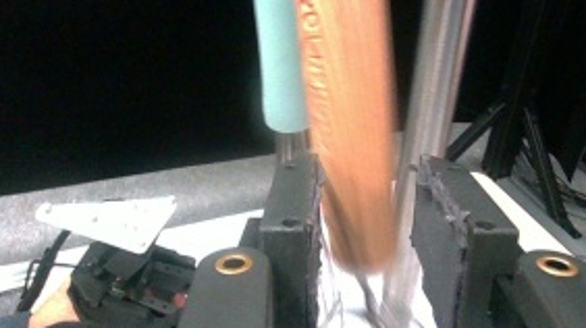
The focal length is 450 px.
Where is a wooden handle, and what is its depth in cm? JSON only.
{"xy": [343, 44], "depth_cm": 10.8}
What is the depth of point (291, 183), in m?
0.093
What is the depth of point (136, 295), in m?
0.333
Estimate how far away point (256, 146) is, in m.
1.464
